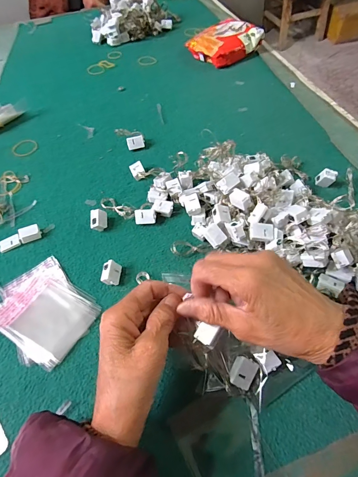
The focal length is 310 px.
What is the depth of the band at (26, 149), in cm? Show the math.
Edge pixels: (13, 154), (36, 142)
True size ≈ 4.6 cm
Apparent size = sqrt((36 - 13)^2 + (154 - 142)^2) = 26 px
Distance from the camera = focal length * true size / apparent size = 310 * 4.6 / 26 = 54.8 cm
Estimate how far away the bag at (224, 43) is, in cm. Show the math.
Edge pixels: (197, 60), (261, 28)
True size ≈ 16.0 cm
Apparent size = sqrt((261 - 197)^2 + (60 - 28)^2) = 72 px
Distance from the camera = focal length * true size / apparent size = 310 * 16.0 / 72 = 68.9 cm
